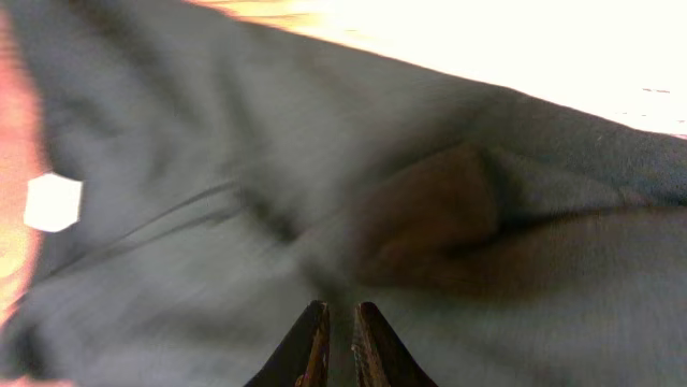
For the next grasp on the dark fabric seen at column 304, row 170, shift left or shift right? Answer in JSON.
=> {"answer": "left"}
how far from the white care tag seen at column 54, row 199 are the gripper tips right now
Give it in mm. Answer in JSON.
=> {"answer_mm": 210}
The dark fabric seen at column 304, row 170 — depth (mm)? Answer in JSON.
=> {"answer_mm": 150}
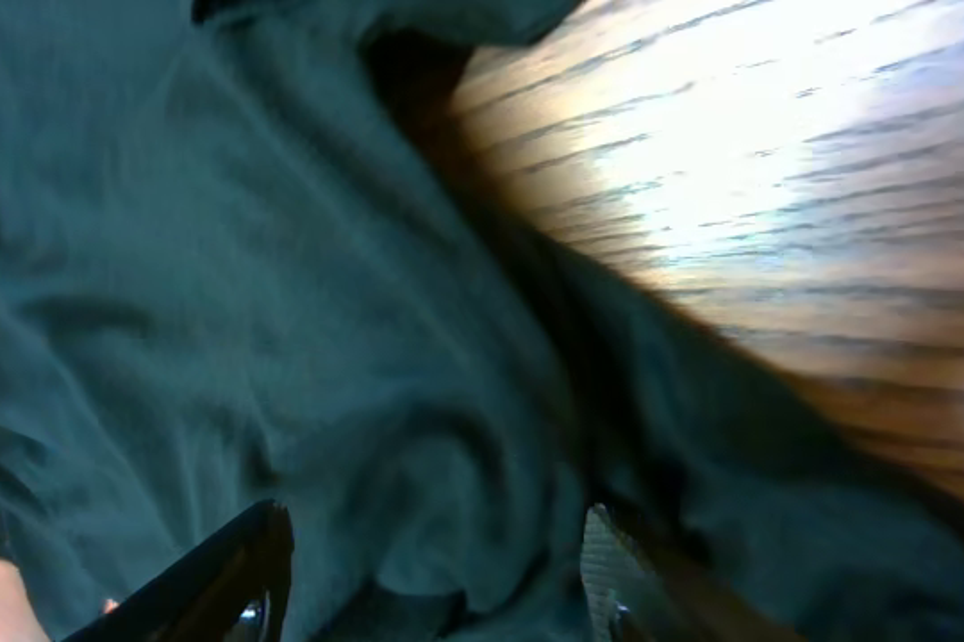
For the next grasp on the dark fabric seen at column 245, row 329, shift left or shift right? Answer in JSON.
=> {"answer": "left"}
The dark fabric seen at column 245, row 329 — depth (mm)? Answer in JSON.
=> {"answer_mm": 201}
